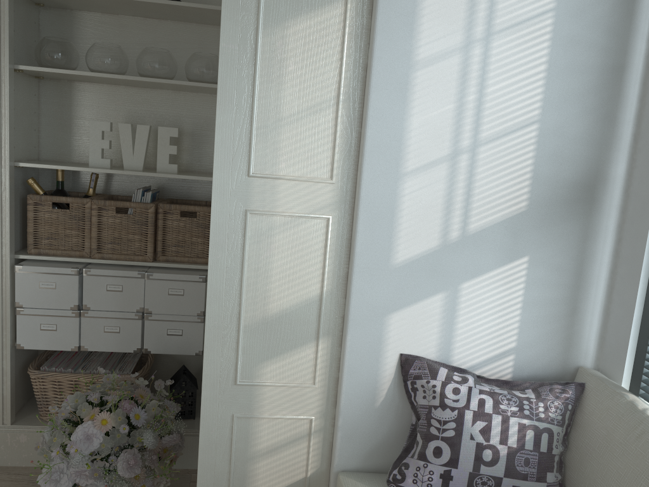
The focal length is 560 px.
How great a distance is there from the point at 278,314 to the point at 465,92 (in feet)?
2.67

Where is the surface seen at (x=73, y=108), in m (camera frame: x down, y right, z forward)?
(-0.66, -1.22, 2.73)

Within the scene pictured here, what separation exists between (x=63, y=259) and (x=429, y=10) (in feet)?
6.25

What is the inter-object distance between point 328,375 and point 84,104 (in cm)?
191

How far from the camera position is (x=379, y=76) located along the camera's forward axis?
59.4 inches

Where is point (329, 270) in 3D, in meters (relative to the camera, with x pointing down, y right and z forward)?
(0.08, 0.02, 1.62)

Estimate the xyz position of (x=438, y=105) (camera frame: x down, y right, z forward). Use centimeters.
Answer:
(-38, 31, 154)

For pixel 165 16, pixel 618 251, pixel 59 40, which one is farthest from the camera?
pixel 165 16

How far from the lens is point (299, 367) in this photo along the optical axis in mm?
1661

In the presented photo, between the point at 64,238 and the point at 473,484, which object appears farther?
the point at 64,238

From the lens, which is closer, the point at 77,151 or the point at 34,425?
the point at 34,425

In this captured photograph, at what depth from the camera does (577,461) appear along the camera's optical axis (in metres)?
1.53

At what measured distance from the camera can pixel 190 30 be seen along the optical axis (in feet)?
8.96

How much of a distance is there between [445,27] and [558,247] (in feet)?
2.31

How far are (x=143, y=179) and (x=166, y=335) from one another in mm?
808

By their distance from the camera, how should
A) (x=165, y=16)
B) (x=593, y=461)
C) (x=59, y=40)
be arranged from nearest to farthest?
1. (x=593, y=461)
2. (x=59, y=40)
3. (x=165, y=16)

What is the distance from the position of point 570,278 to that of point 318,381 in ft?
2.65

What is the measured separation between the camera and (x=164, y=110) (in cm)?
278

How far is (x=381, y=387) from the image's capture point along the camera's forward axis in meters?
1.66

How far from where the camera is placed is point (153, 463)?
211cm

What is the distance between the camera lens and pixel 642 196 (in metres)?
1.58

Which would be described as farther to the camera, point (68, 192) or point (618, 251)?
point (68, 192)

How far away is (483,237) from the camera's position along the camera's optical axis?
1.62 meters
